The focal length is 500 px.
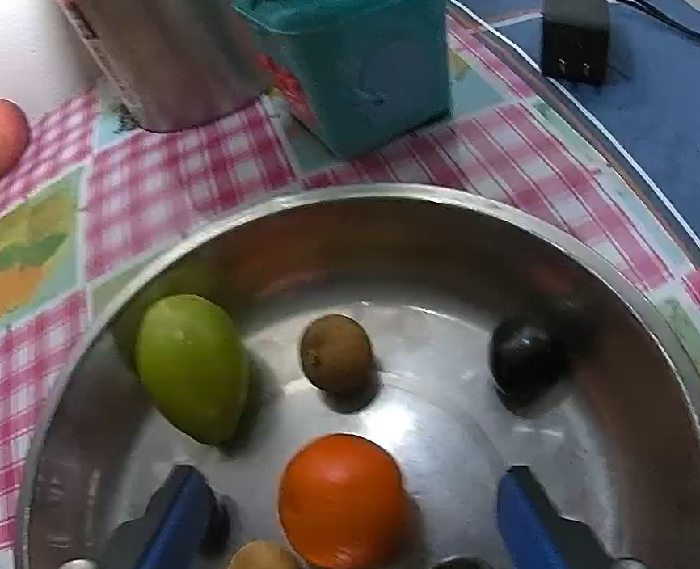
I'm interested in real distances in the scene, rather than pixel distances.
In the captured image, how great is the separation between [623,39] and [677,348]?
0.239 metres

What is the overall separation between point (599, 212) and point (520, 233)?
2.48 inches

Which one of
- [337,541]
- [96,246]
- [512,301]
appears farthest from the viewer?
[96,246]

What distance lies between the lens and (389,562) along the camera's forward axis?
138 millimetres

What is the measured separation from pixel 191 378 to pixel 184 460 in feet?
0.131

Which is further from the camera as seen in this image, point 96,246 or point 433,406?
point 96,246

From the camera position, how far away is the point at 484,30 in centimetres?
28.3

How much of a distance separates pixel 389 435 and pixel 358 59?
147mm

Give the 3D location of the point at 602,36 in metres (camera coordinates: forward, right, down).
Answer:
(0.209, 0.128, -0.132)

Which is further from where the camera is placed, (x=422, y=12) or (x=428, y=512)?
(x=422, y=12)

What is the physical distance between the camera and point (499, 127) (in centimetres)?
23.1

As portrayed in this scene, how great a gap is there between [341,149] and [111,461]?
0.561 ft

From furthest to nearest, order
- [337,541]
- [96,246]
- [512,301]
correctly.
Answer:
[96,246] > [512,301] > [337,541]

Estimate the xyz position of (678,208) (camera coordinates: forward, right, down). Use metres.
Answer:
(0.184, 0.145, -0.038)

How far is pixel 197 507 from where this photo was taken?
9.5 cm

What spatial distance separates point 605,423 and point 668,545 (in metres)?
0.046

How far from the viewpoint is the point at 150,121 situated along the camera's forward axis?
0.950 ft

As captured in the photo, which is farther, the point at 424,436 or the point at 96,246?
the point at 96,246

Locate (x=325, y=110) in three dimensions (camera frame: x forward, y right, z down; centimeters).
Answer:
(21.2, -1.1, -7.8)

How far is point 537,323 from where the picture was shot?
0.491 ft

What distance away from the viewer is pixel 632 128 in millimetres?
213

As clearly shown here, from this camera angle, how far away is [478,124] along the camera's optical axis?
23.5cm

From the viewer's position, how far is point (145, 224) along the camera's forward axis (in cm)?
24.6
